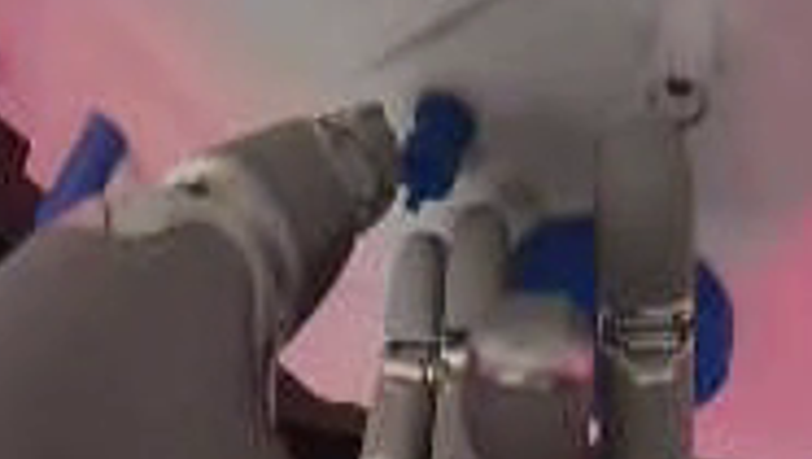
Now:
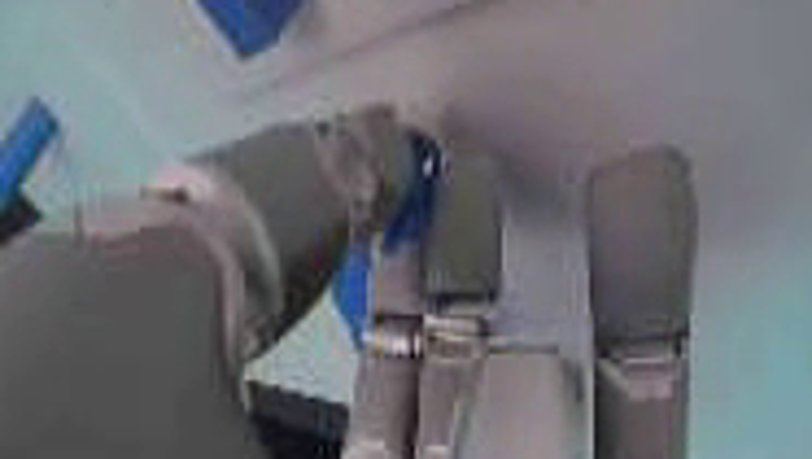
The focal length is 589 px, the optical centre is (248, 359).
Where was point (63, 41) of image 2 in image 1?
[127, 29]
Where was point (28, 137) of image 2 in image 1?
[91, 161]
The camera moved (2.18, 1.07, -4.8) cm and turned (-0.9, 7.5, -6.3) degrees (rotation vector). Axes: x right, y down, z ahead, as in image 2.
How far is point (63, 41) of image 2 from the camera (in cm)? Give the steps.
In image 1: (127, 29)
Lens distortion: too large to triangulate
Depth ≈ 19.9 cm
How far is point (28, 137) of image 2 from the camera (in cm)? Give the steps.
In image 1: (91, 161)
Lens distortion: too large to triangulate
Depth ≈ 22.3 cm
